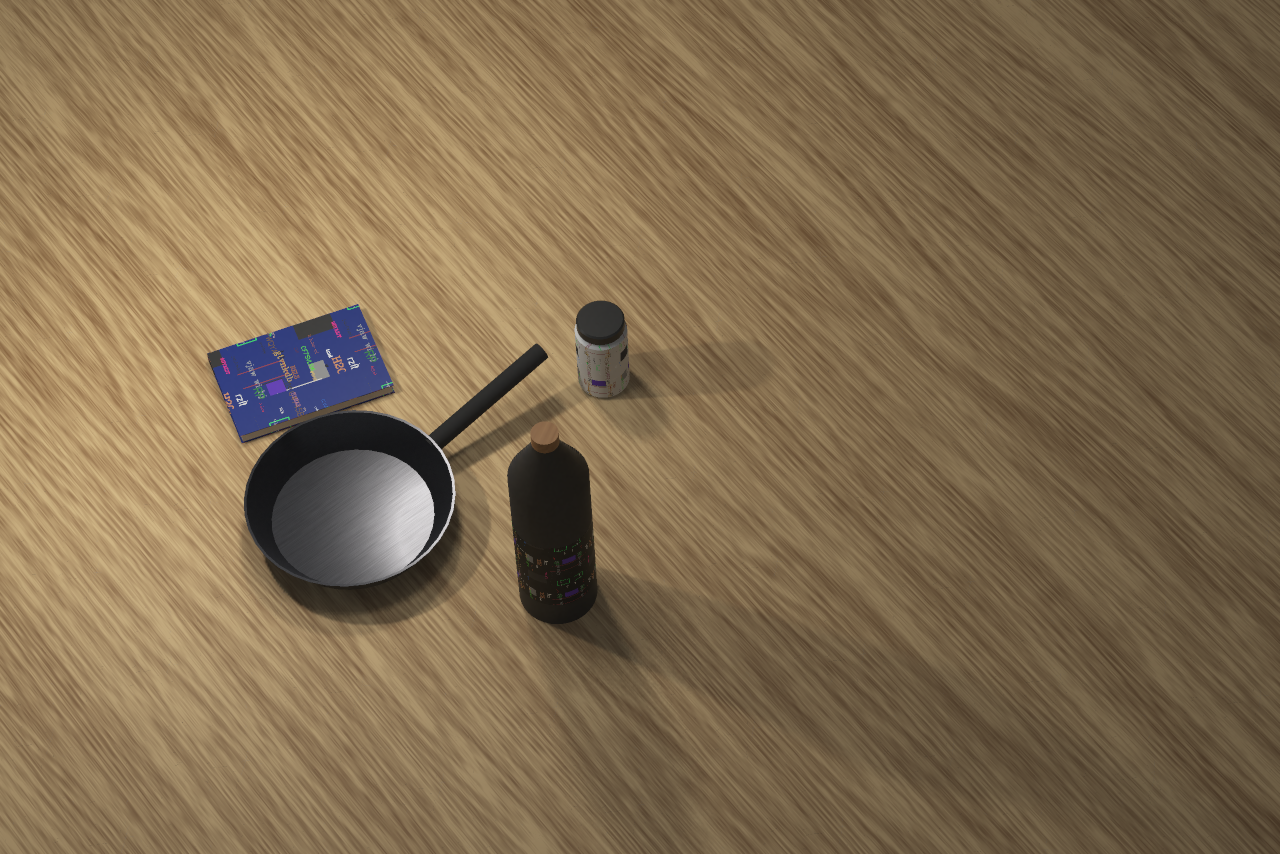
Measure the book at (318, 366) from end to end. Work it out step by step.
True span ≈ 18.7 cm
Edges: (224, 398), (376, 348)
Span in pixels = √((376 − 224)² + (398 − 348)²) = 160 px
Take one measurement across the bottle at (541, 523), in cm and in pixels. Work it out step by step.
True span ≈ 8.7 cm
Edges: (512, 526), (592, 518)
Span in pixels = √((592 − 512)² + (526 − 518)²) = 80 px
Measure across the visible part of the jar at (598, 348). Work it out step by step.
True span ≈ 5.8 cm
Edges: (576, 350), (627, 347)
Span in pixels = √((627 − 576)² + (350 − 347)²) = 51 px
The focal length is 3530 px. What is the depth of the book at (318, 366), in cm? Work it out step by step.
Depth = focal length × true span / span in pixels = 3530 × 18.7 / 160 = 412.6 cm
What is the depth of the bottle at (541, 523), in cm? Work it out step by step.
Depth = focal length × true span / span in pixels = 3530 × 8.7 / 80 = 383.9 cm
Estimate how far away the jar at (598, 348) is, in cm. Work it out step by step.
Depth = focal length × true span / span in pixels = 3530 × 5.8 / 51 = 401.5 cm
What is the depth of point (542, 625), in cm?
394.0
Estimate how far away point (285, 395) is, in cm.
411.2
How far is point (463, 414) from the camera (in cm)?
404.3
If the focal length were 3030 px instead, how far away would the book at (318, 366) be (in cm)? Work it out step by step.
Depth = focal length × true span / span in pixels = 3030 × 18.7 / 160 = 354.1 cm
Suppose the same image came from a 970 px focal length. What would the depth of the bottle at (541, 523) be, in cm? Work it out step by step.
Depth = focal length × true span / span in pixels = 970 × 8.7 / 80 = 105.5 cm
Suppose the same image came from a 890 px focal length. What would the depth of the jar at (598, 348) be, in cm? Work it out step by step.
Depth = focal length × true span / span in pixels = 890 × 5.8 / 51 = 101.2 cm
